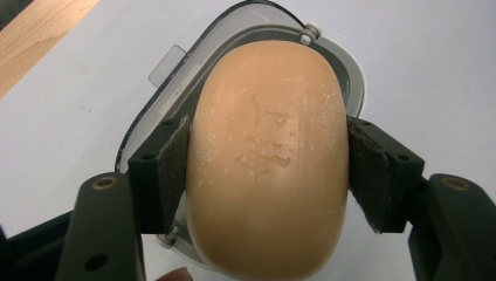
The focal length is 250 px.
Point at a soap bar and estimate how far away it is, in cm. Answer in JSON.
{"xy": [267, 165], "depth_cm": 7.8}
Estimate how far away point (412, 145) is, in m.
0.168
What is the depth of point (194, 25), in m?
0.184
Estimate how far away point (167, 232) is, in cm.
8.1
